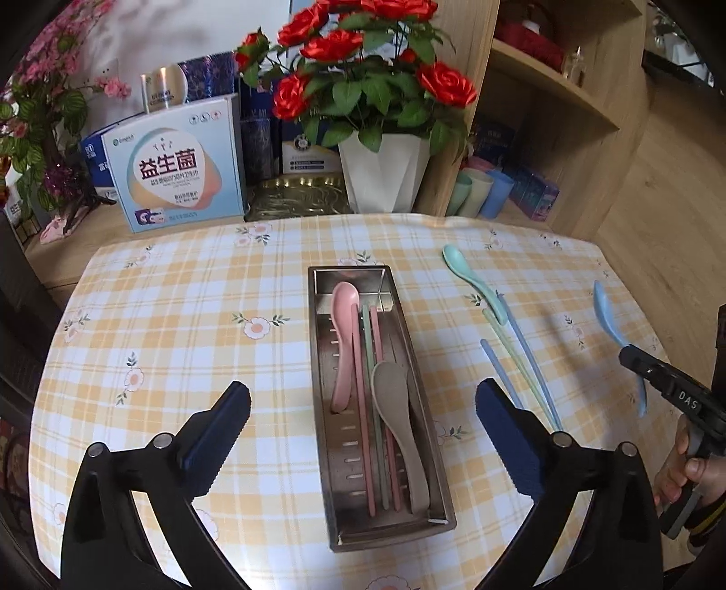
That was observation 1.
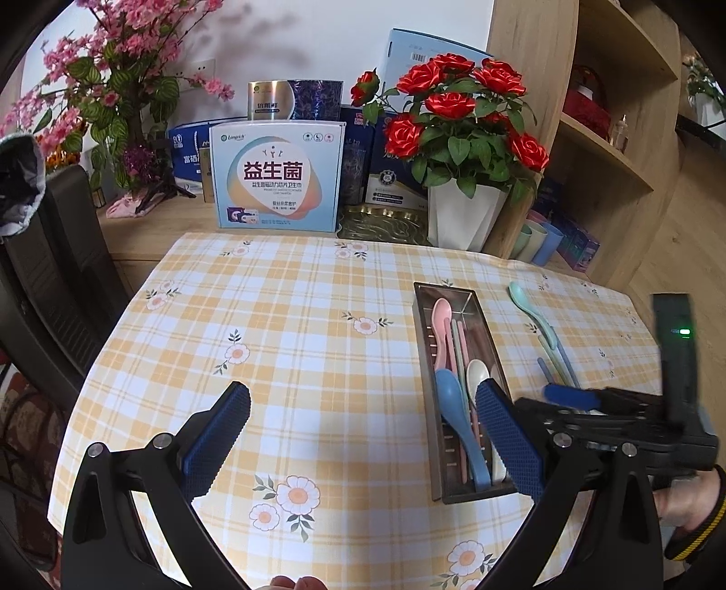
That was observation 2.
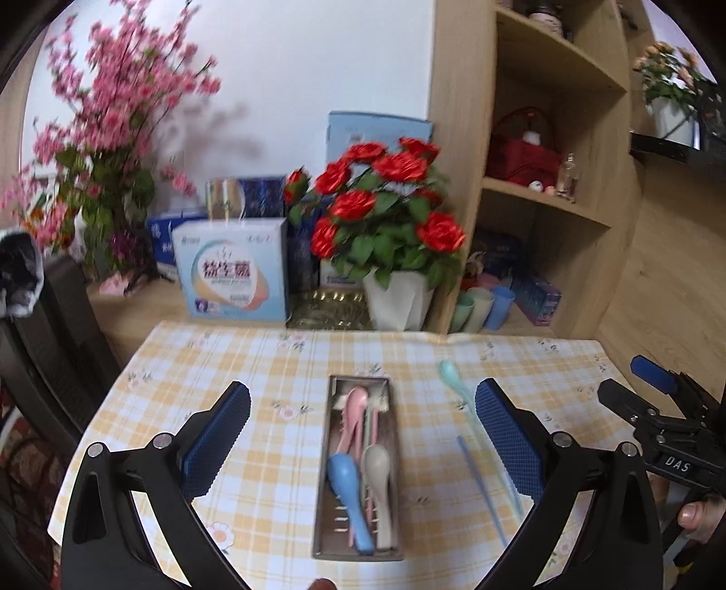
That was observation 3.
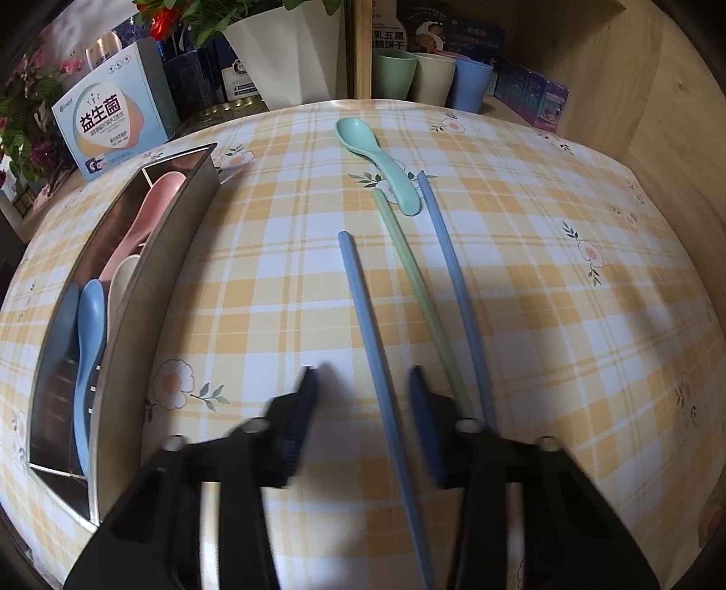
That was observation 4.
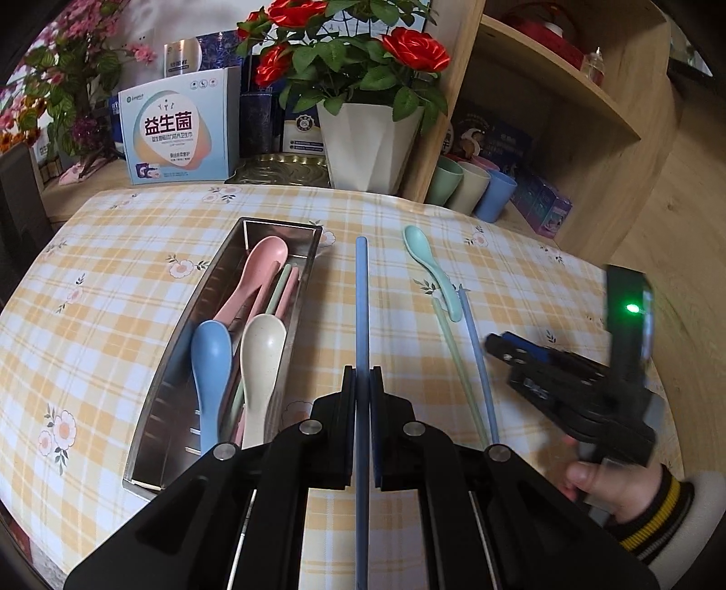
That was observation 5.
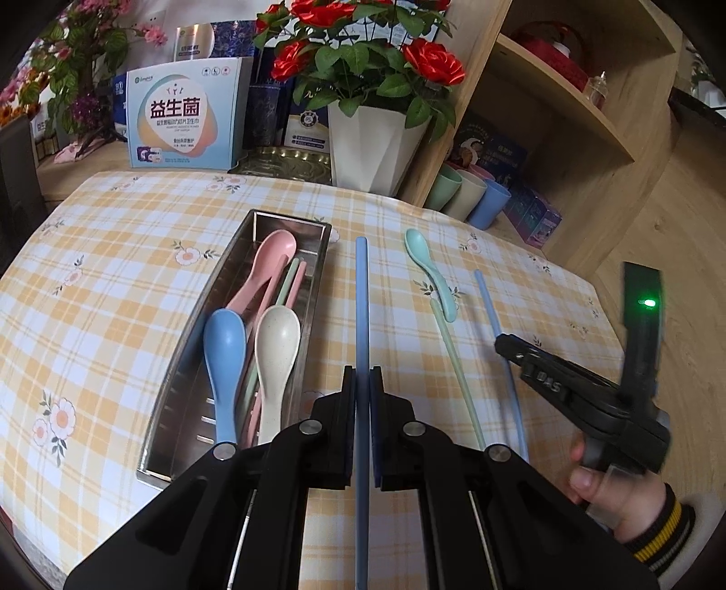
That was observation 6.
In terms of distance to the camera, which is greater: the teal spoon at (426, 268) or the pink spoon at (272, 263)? The teal spoon
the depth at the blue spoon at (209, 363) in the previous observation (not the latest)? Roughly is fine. About 8 inches
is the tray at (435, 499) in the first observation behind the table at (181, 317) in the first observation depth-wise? No
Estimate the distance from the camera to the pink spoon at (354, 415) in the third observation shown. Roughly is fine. About 16 inches
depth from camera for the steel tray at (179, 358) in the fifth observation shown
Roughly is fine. About 7 inches
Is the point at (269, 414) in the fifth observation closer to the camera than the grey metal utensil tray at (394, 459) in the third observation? Yes
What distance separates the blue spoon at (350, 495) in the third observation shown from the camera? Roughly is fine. About 11 inches
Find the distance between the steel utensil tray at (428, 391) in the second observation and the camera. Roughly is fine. About 11 inches
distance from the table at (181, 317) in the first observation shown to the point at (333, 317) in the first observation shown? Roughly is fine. About 8 inches
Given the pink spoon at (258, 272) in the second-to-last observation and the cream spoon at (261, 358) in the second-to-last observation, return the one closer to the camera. The cream spoon
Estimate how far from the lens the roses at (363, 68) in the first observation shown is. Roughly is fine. About 10 inches
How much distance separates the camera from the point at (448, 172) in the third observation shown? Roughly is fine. About 21 inches
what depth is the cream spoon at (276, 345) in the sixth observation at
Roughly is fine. About 8 inches
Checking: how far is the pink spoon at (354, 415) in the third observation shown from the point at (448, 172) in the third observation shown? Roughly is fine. About 20 inches
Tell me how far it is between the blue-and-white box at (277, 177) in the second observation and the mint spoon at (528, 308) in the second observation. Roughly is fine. About 21 inches
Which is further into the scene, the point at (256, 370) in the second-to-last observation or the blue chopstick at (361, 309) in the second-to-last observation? The point at (256, 370) in the second-to-last observation
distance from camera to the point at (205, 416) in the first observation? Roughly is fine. About 3 inches
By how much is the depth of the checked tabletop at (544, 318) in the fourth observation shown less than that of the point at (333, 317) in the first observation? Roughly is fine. 6 inches
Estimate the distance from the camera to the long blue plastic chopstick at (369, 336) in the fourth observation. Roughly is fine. About 6 inches
